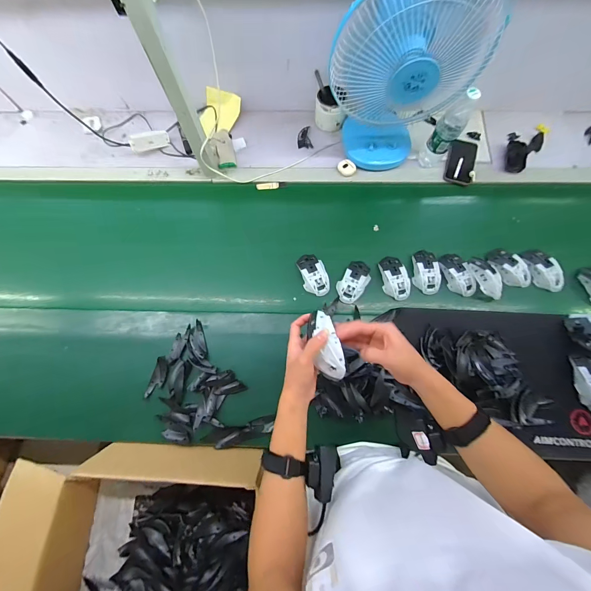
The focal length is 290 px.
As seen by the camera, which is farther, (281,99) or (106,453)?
(281,99)

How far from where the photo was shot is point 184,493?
0.651 meters

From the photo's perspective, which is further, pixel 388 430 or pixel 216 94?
pixel 216 94

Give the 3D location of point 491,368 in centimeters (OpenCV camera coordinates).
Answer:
(43.8, 16.2, 65.1)

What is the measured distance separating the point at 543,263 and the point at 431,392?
1.912ft

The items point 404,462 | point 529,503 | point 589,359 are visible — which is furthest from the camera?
point 589,359

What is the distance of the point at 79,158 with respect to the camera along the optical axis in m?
0.939

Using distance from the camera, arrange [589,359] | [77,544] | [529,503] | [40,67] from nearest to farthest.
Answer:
1. [529,503]
2. [77,544]
3. [589,359]
4. [40,67]

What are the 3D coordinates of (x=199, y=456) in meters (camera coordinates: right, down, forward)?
(-0.235, 0.392, 0.730)

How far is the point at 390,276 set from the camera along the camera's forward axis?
72.2 centimetres

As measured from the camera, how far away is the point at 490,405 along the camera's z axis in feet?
2.081

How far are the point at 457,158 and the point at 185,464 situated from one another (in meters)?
1.124

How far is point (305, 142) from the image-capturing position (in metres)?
0.884

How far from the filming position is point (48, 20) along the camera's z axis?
75.5 centimetres

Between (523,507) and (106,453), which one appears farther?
(106,453)

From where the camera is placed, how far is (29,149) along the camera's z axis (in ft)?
3.114

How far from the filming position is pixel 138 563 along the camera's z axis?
24.02 inches

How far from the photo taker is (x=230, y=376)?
2.293 ft

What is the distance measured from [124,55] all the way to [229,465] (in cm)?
120.7

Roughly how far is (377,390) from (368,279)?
26.8 centimetres

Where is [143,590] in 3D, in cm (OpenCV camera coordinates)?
(-29.5, 56.9, 59.3)

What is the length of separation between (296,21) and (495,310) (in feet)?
2.888

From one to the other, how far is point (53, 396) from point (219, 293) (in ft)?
1.519
